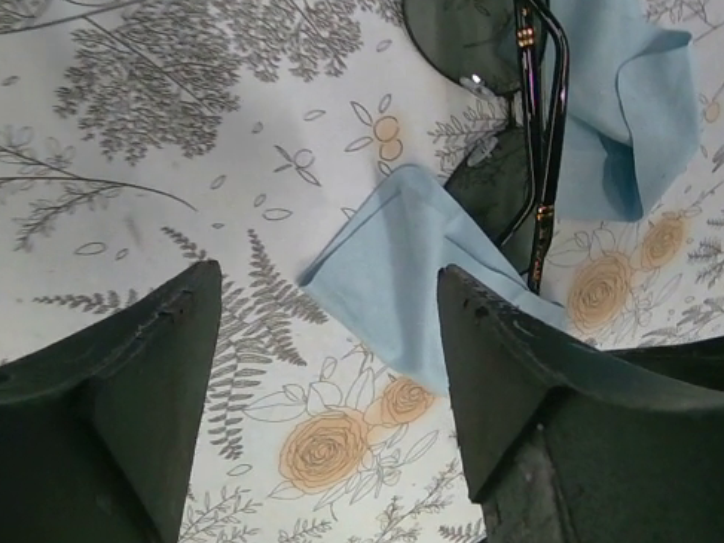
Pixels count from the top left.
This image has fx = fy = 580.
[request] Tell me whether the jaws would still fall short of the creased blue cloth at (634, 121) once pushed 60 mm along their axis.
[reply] Yes
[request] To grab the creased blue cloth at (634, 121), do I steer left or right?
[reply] right
